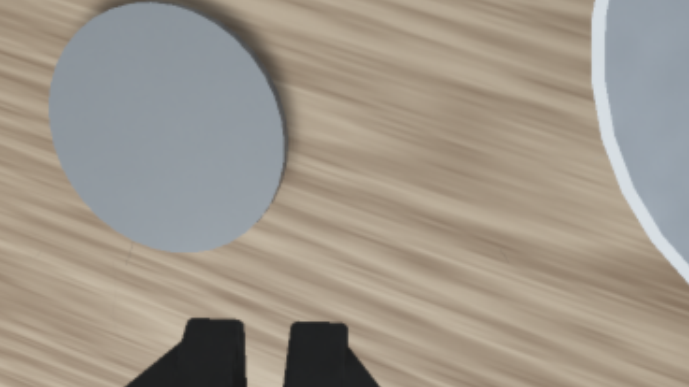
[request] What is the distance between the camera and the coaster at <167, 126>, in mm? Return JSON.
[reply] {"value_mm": 301}
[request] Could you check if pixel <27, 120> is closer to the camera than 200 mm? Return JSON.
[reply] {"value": false}
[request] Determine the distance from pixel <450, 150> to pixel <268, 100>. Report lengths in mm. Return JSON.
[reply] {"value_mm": 59}
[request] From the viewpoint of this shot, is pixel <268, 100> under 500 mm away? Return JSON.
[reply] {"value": true}
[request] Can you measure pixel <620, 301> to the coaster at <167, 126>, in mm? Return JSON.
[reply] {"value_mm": 156}
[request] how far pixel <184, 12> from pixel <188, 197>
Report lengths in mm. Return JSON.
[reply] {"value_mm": 62}
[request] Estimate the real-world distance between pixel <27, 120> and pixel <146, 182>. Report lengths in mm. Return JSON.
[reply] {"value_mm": 50}
